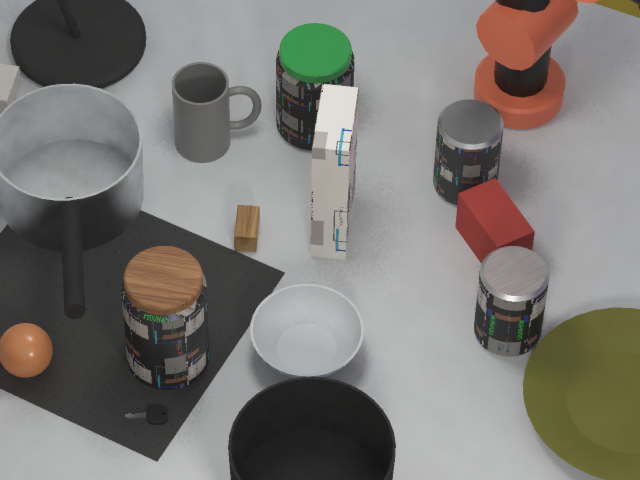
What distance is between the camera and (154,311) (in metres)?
2.473

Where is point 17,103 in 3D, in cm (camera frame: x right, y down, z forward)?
(-34.1, -15.4, 271.2)

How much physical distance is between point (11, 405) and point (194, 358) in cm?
20.4

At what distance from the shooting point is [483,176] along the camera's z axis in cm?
270.5

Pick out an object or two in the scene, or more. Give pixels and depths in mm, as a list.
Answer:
- pot (70, 174): 2763 mm
- key (152, 415): 2562 mm

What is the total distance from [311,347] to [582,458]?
0.321 m

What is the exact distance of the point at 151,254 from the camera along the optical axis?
98.79 inches

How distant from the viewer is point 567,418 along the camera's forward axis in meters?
2.566

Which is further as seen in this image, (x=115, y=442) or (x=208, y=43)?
(x=208, y=43)

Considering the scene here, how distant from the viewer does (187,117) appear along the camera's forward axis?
2.724 meters

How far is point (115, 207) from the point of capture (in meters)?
2.669

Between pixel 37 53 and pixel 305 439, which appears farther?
pixel 37 53

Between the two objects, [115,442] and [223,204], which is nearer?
[115,442]

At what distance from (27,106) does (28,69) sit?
12.9 centimetres

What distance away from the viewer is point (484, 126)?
2678 mm

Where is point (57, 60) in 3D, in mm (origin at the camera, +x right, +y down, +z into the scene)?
(-311, -213, 2852)

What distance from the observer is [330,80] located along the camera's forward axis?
2.702 meters

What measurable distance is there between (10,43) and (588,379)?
0.813 meters
